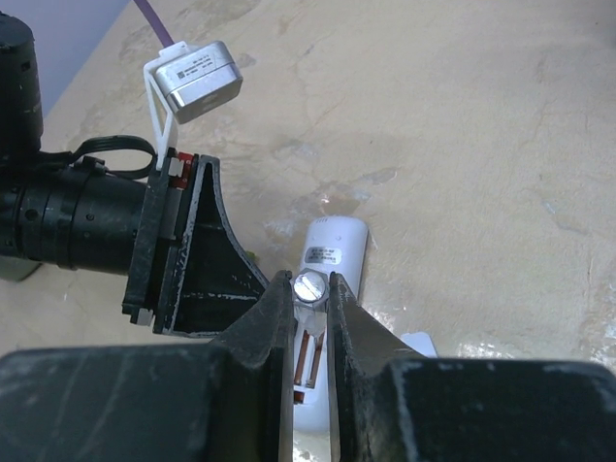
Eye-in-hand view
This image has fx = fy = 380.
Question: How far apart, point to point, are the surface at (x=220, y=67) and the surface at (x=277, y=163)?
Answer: 157 mm

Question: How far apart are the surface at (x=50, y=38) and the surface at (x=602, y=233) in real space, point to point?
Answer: 756 mm

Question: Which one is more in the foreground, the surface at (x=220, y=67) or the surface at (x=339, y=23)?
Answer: the surface at (x=220, y=67)

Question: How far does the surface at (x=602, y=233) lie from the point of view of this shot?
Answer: 216 mm

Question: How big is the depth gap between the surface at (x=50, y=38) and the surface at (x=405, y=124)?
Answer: 296 mm

